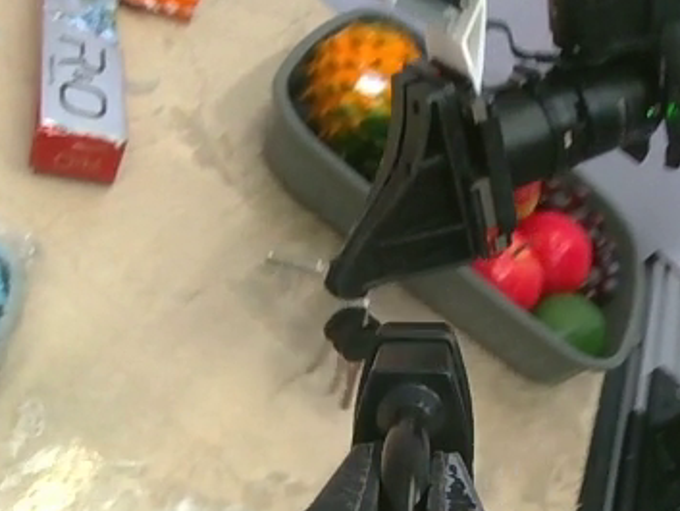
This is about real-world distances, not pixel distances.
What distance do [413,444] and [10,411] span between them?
311 mm

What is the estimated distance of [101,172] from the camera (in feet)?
1.618

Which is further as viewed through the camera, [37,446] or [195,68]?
[195,68]

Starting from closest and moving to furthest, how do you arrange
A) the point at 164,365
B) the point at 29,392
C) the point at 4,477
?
the point at 4,477 → the point at 29,392 → the point at 164,365

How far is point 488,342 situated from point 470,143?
23.5 centimetres

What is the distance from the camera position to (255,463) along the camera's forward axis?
1.412 ft

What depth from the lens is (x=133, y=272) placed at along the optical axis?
474mm

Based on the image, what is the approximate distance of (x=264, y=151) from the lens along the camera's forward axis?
59.4 cm

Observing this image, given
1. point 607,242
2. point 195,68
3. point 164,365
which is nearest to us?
point 164,365

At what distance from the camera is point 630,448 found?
600mm

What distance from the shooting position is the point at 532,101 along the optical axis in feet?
1.319

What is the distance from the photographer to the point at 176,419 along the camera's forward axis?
425 mm

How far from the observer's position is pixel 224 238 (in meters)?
0.528

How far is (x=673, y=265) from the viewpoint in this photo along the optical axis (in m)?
0.843

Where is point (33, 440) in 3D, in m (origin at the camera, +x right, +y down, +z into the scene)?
(-0.148, 0.091, 0.382)

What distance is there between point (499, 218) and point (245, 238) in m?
0.202

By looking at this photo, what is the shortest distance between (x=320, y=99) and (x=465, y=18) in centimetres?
23.6

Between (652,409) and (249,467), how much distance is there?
1.302ft

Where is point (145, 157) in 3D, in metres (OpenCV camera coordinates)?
(-0.128, -0.064, 0.539)

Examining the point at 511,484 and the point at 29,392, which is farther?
the point at 511,484

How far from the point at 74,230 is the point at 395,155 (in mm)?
199

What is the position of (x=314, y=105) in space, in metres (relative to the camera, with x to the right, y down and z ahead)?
(-0.017, -0.114, 0.604)

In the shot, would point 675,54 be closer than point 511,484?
Yes
